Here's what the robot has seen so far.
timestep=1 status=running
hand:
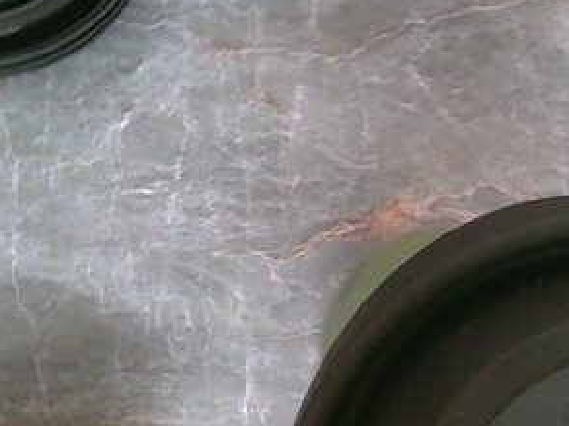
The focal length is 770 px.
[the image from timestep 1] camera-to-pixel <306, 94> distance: 8.9 in
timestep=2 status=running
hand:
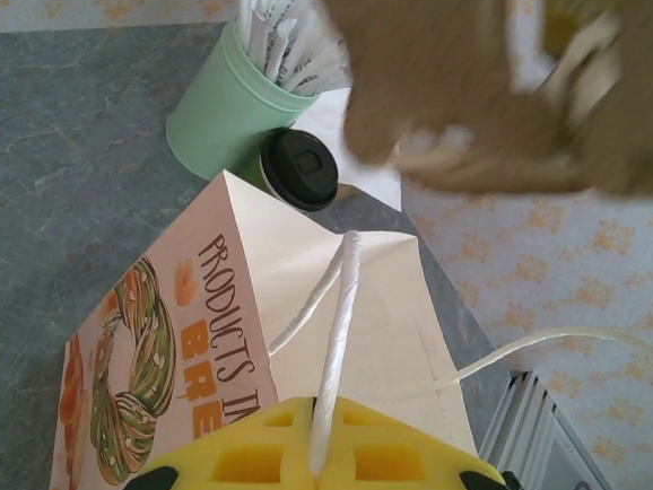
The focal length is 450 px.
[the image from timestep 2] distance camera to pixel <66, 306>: 13.9 in
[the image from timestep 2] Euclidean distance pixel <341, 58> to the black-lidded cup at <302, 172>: 4.2 in
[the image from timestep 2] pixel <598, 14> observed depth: 3.8 in
